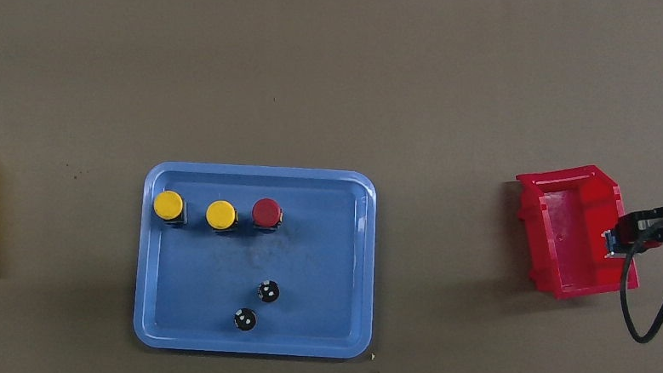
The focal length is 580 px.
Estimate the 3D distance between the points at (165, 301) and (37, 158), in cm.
28.9
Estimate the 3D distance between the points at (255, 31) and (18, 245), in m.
0.475
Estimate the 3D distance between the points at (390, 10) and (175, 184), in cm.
42.1
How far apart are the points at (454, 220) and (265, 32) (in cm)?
40.3
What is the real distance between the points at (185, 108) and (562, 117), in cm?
56.9
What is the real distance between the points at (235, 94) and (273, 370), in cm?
41.3
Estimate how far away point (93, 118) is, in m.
0.880
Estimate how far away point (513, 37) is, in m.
0.886
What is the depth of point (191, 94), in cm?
88.2
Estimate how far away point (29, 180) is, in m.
0.863
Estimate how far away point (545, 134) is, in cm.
87.6
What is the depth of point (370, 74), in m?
0.883
